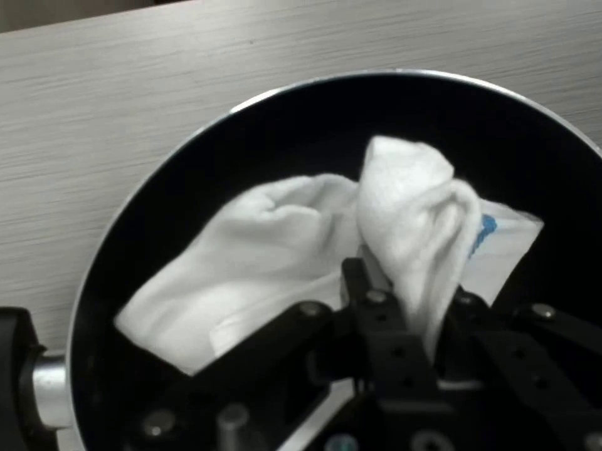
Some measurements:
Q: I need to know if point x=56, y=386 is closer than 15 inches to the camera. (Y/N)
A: Y
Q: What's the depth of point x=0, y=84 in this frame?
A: ~10 inches
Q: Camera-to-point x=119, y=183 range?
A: ~11 inches
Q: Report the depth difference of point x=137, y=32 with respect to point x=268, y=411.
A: ~6 inches
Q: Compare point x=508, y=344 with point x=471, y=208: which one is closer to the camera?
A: point x=508, y=344
